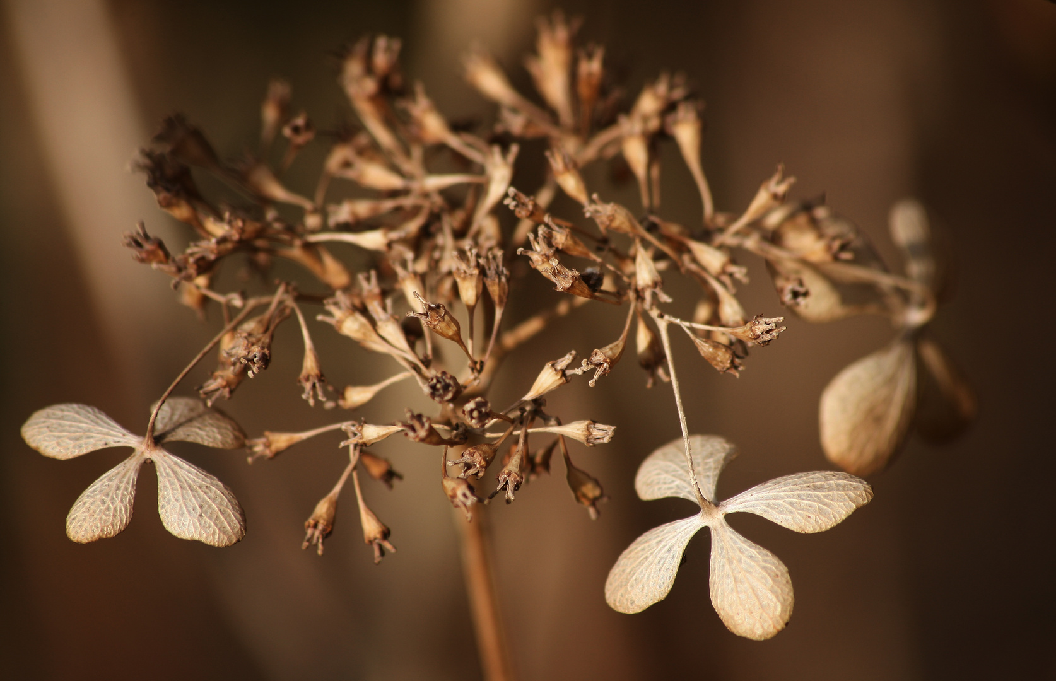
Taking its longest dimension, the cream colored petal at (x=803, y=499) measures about 1.3 centimetres.
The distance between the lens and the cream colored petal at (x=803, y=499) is 6.7 centimetres.
